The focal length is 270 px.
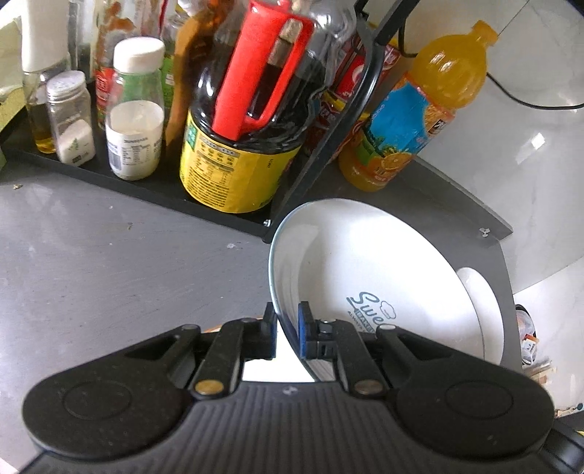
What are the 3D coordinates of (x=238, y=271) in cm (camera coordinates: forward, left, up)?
(25.3, 4.9, -2.7)

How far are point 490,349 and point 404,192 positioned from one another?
31.0cm

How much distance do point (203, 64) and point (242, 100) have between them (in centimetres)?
8.5

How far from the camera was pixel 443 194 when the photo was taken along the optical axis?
0.460m

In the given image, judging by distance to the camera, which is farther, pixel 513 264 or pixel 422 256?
pixel 513 264

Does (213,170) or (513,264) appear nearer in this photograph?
(213,170)

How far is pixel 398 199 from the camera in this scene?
416mm

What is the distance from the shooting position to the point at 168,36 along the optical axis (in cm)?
15.3

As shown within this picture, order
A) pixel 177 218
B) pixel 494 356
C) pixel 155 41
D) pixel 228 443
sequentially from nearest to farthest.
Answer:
pixel 228 443
pixel 155 41
pixel 177 218
pixel 494 356

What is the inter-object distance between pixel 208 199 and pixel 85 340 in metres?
0.167

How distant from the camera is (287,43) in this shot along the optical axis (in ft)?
0.439

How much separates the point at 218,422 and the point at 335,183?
0.352 meters

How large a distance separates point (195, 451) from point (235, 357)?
0.036m

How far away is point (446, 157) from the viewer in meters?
0.408

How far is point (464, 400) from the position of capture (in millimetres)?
47

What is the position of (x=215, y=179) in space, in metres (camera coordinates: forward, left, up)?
(0.208, 0.060, 0.051)

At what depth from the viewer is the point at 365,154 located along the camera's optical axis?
1.093 ft

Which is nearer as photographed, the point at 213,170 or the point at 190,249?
the point at 213,170

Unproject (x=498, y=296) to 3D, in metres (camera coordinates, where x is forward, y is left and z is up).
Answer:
(0.440, -0.438, -0.115)

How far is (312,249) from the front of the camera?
20.0 centimetres

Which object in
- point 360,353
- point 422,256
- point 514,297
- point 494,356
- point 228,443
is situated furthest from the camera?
point 514,297

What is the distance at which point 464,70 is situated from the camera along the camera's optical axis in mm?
202
